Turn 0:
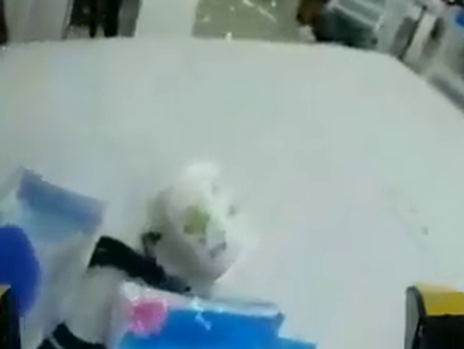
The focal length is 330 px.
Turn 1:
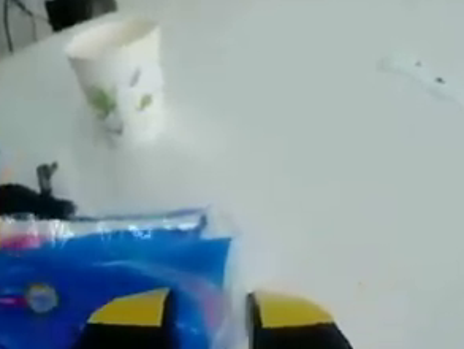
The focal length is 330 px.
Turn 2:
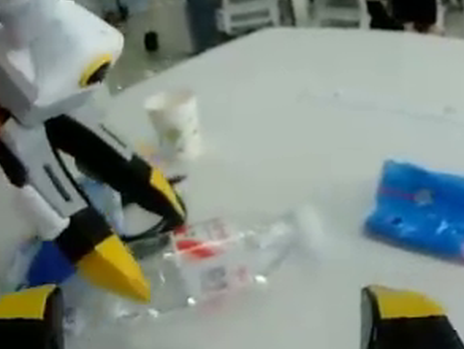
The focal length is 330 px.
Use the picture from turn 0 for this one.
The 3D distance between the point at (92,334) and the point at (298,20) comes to 3708 millimetres.
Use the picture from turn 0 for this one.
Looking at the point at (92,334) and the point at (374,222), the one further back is the point at (374,222).
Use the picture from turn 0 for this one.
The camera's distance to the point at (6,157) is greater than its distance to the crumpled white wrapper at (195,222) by 44 millimetres.
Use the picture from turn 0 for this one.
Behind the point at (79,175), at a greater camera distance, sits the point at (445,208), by 134 millimetres.
